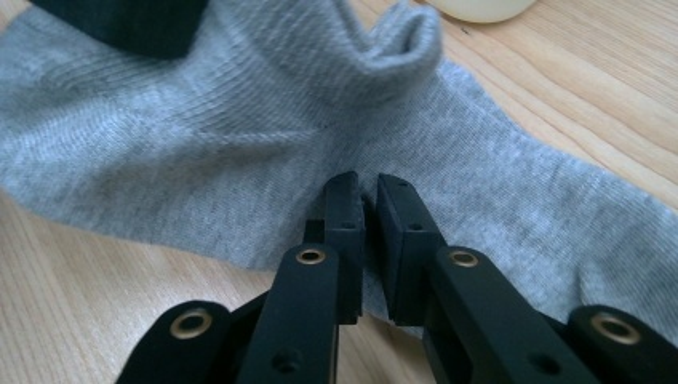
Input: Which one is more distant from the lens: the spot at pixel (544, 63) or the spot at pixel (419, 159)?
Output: spot at pixel (544, 63)
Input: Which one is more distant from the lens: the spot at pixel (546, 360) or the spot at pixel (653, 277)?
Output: spot at pixel (653, 277)
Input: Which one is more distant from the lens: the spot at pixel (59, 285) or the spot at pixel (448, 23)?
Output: spot at pixel (448, 23)
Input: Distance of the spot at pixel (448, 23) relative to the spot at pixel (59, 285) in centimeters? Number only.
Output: 18.1
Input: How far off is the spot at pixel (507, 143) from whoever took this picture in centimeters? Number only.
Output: 10.2
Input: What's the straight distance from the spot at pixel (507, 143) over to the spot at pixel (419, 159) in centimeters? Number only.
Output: 2.7
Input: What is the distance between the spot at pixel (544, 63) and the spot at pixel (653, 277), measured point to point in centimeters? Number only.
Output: 9.6
